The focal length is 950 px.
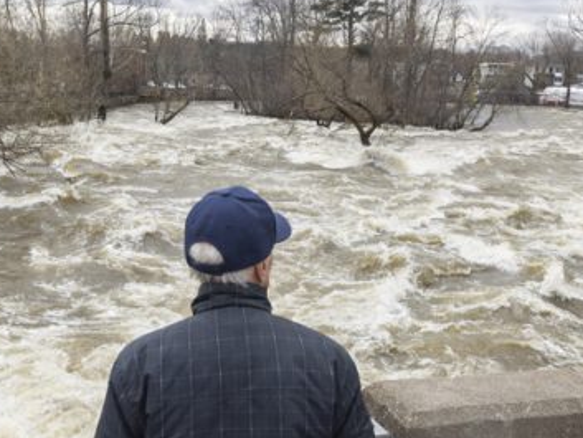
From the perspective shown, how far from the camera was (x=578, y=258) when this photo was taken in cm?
1722

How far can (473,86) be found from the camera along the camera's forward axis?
45.3 m

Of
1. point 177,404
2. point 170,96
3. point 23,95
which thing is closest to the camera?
point 177,404

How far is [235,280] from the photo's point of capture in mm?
2035

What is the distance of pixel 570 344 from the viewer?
12321 millimetres

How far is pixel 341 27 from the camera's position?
60.5m

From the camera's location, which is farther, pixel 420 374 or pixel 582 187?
pixel 582 187

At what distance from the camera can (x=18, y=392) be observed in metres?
9.89

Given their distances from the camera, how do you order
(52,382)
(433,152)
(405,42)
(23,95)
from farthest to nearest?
(405,42), (433,152), (23,95), (52,382)

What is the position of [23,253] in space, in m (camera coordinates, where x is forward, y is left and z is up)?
(16.66, 4.69, -0.61)

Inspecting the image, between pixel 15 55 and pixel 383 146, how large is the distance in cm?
1358

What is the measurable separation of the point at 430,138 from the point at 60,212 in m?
21.7

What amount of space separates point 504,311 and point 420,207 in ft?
28.1

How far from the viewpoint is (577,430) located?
7.96ft

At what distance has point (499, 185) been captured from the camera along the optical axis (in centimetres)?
2574

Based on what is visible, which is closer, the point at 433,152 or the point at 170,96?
the point at 433,152

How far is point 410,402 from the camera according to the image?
94.0 inches

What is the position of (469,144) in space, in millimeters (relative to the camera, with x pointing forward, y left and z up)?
(36516, -6812, 2820)

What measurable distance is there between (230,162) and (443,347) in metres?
18.5

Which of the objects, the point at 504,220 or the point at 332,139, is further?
the point at 332,139

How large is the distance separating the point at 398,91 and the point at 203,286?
42.3 meters

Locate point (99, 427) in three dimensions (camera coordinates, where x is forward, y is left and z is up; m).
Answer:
(1.95, 0.40, -0.43)

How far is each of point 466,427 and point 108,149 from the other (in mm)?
29981
